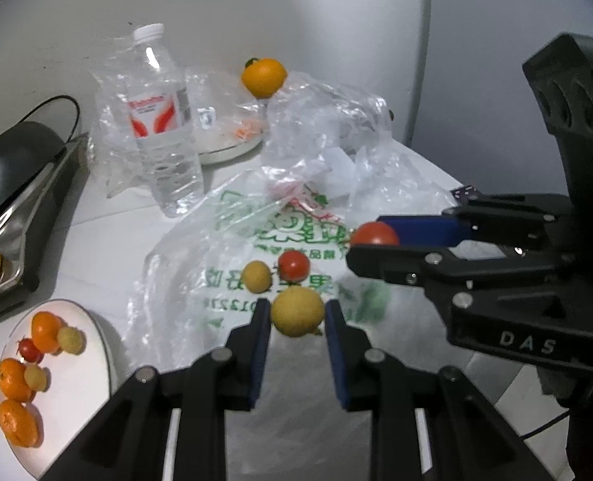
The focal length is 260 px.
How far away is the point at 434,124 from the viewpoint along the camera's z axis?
49.8 centimetres

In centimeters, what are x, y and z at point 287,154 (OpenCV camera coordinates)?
(-0.9, -9.0, 25.7)

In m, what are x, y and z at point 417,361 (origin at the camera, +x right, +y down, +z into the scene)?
(0.093, 0.092, 0.164)

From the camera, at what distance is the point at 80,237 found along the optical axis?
0.855ft

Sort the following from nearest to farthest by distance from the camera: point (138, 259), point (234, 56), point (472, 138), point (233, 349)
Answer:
point (233, 349), point (138, 259), point (472, 138), point (234, 56)

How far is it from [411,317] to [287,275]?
0.365 feet

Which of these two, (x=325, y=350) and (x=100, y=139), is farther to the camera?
(x=100, y=139)

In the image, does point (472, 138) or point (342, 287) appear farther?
point (472, 138)

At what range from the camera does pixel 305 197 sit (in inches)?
10.12

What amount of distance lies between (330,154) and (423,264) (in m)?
0.184

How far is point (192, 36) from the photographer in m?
0.387

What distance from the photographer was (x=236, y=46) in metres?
0.446

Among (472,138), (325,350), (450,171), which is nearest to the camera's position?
(325,350)

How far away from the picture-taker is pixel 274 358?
17.0 cm

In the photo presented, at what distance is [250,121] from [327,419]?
379 millimetres

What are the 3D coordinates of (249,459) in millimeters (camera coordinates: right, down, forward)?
(-30, 138, 115)

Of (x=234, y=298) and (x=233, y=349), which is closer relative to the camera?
(x=233, y=349)

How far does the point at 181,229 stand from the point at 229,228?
0.049m

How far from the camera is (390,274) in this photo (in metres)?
0.108

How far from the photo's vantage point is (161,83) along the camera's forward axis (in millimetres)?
182

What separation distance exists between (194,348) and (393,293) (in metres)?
0.167

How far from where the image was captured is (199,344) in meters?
0.168

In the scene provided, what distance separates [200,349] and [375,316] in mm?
139
